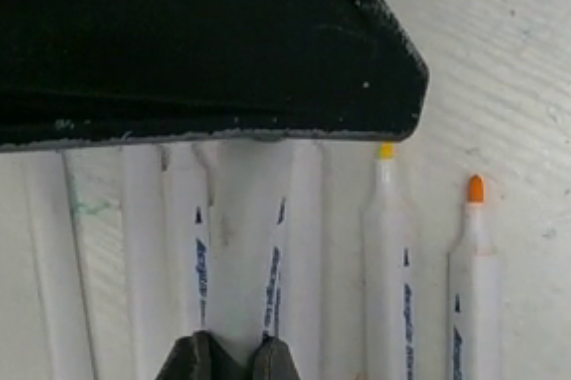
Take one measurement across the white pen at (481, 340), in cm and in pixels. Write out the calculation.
True span ≈ 1.3 cm
Endpoints: (450, 340), (500, 340)
Span in the image = 500 - 450 = 50 px
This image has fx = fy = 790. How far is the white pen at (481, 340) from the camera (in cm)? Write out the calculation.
Distance from the camera = focal length * true span / span in the image = 790 * 1.3 / 50 = 20.5 cm
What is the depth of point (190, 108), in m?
0.108
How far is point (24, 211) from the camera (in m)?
0.237
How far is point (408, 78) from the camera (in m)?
0.121
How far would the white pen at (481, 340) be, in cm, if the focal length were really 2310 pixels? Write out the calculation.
Distance from the camera = focal length * true span / span in the image = 2310 * 1.3 / 50 = 60.1 cm
